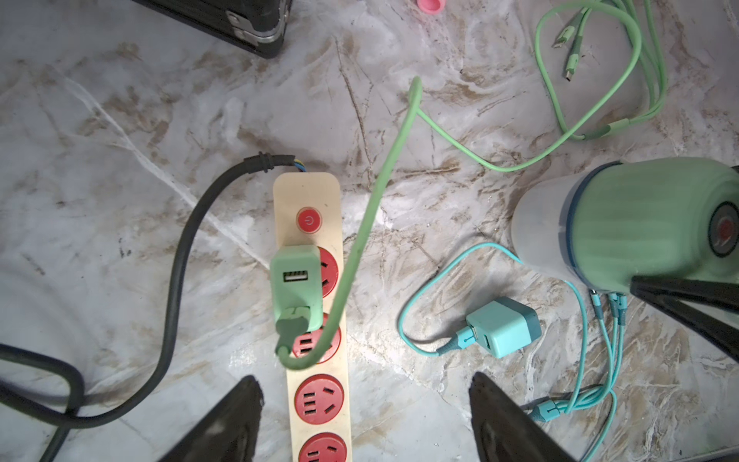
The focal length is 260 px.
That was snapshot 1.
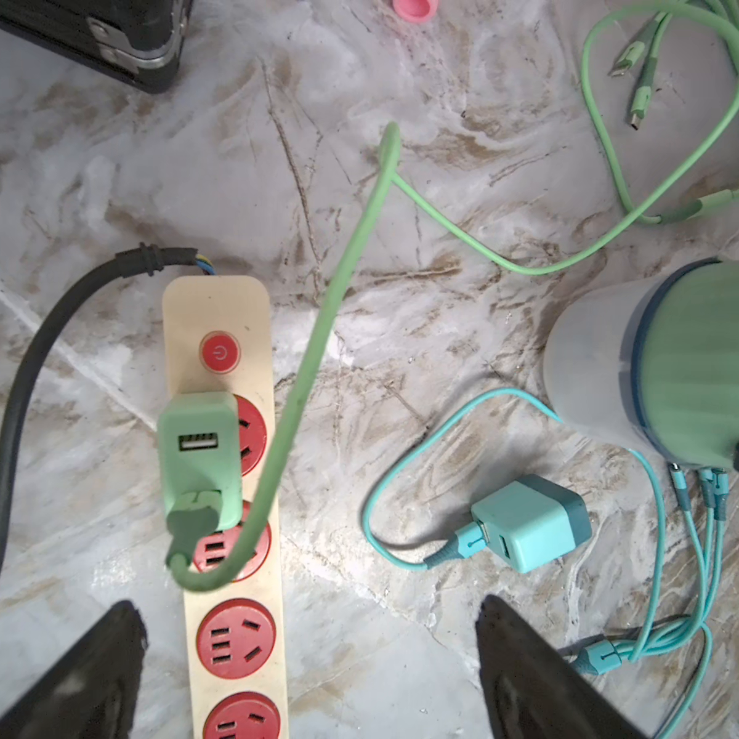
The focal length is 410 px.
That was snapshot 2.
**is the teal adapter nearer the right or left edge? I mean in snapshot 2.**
right

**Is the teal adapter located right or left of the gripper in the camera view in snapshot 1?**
right

